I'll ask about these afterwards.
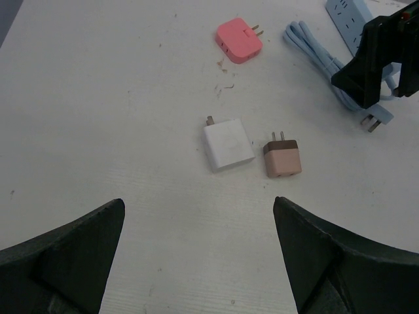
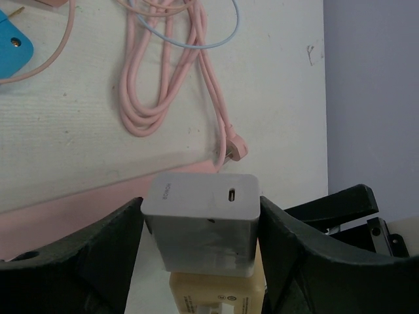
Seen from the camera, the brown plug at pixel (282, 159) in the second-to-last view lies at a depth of 12.8 in.
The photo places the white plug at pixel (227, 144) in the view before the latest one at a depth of 12.4 in.
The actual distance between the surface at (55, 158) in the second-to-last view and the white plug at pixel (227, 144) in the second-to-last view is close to 8.3 in.
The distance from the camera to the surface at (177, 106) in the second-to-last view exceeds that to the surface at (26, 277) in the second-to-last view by 11.2 in.
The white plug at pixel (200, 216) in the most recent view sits 4.4 in from the camera.
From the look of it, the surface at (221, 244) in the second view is 4.9 in from the camera.
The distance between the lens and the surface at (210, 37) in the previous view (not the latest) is 15.6 in.
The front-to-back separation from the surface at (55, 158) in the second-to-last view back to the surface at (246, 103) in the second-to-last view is 2.4 in.
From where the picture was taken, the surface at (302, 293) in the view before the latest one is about 4.1 in away.
